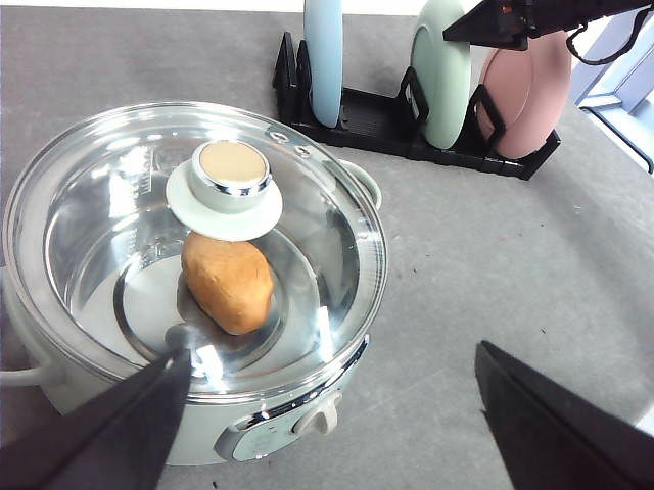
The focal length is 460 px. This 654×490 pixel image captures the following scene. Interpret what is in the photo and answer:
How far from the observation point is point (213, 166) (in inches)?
10.54

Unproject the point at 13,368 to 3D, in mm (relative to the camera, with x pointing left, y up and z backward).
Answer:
(245, -93, -349)

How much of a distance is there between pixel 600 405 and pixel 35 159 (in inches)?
22.48

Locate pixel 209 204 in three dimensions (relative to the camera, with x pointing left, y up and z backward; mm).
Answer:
(76, 23, -271)

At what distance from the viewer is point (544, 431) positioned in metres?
0.092

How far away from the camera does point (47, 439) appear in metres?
0.079

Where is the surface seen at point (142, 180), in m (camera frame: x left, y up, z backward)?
(0.156, 0.051, -0.367)

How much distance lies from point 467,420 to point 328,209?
0.244 m

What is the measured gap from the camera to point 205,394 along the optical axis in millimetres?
248

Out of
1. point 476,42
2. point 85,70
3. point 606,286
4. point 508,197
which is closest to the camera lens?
point 476,42

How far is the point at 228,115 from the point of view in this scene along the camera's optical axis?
1.247 ft

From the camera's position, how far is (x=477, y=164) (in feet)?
2.327

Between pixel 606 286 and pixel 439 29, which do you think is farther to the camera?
pixel 606 286

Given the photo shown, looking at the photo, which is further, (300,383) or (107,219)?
(107,219)

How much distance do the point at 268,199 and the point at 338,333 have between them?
0.099 metres

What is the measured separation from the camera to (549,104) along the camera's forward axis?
605 millimetres

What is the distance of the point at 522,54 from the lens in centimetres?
62.6

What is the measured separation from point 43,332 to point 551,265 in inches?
23.14

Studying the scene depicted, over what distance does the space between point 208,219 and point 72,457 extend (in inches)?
8.08

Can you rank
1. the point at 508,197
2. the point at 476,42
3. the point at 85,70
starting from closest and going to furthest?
the point at 476,42
the point at 85,70
the point at 508,197

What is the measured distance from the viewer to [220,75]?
65.8cm

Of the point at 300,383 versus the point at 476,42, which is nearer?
the point at 300,383

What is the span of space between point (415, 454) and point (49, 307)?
0.311m
